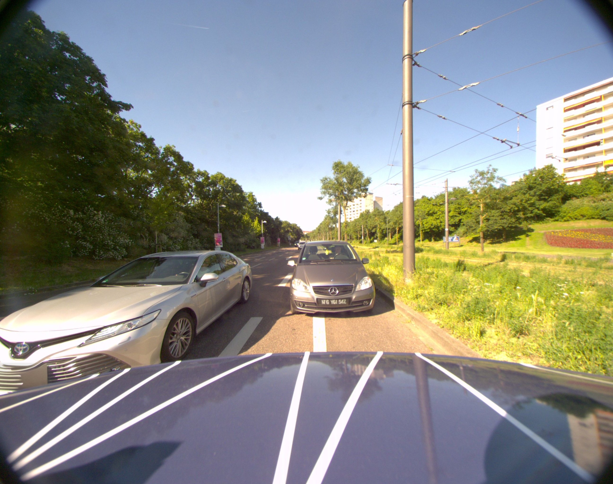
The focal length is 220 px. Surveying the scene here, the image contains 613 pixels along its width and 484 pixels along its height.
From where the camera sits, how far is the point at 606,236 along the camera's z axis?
2736 cm

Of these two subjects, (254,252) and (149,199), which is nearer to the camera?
(149,199)

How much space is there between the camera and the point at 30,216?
39.5ft

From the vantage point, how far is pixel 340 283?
14.0ft

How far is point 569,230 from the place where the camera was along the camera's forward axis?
104ft

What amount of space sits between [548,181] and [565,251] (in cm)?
1618

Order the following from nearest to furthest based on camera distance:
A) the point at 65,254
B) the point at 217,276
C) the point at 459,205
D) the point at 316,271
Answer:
1. the point at 217,276
2. the point at 316,271
3. the point at 65,254
4. the point at 459,205

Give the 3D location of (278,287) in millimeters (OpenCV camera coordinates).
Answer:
(-1071, 1622, 8010)

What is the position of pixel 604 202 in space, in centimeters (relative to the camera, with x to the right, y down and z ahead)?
(4340, -606, 3143)

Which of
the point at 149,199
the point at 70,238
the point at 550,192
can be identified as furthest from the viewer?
the point at 550,192

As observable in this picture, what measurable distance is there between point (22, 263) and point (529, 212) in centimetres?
5816

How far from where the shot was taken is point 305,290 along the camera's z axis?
4259 mm

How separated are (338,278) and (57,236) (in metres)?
17.3

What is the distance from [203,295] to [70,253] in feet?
51.8

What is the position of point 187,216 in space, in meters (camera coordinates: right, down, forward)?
(-15.25, -3.60, 27.35)

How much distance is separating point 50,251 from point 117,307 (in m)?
15.3

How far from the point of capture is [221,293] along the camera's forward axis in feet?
13.9

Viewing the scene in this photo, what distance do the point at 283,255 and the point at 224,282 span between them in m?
23.8

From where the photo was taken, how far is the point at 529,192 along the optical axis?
3628 cm

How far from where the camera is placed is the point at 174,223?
23.2m

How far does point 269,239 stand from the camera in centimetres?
6833

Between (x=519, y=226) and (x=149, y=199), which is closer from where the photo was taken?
(x=149, y=199)

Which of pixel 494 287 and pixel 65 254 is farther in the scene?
pixel 65 254
